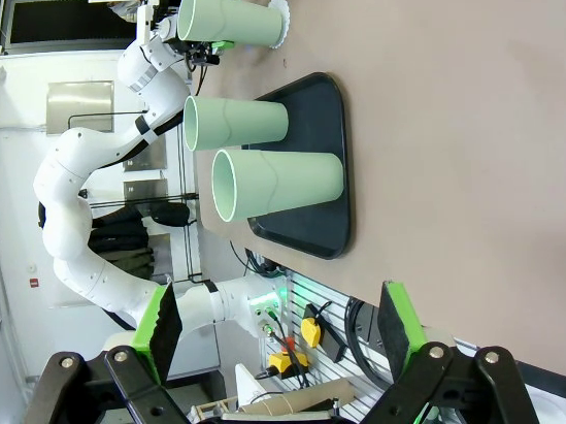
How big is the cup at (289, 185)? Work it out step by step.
True size ≈ 17.1 cm
Opposite edges: (212, 185), (343, 185)
Size in pixels = 343 - 212 = 131 px
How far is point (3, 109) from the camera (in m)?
3.322
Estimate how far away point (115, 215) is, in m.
3.666
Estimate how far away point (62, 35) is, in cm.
365.6
